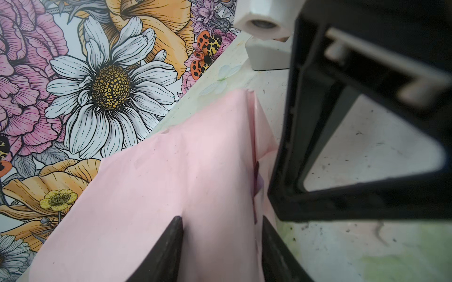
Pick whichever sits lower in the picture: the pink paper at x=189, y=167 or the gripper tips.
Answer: the gripper tips
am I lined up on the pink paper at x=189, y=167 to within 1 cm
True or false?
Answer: false
